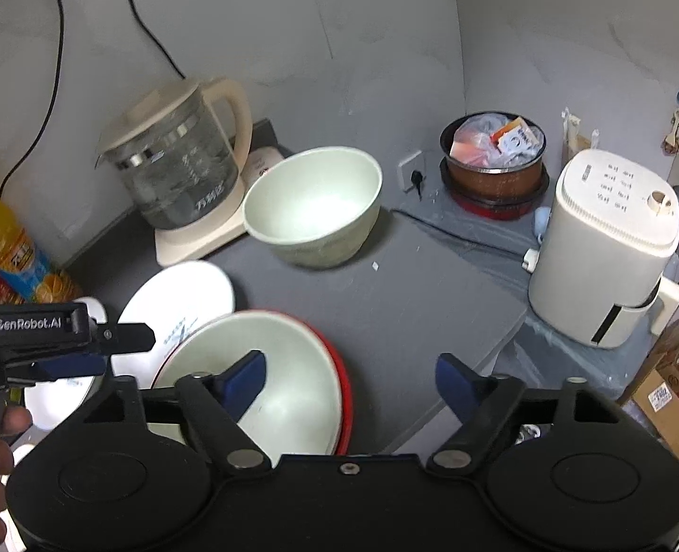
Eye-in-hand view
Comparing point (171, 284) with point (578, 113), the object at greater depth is point (578, 113).
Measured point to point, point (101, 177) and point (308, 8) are 17.4 inches apart.
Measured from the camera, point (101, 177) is 17.3 inches away.
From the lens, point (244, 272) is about 15.8 inches away.
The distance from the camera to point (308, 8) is 18.6 inches.
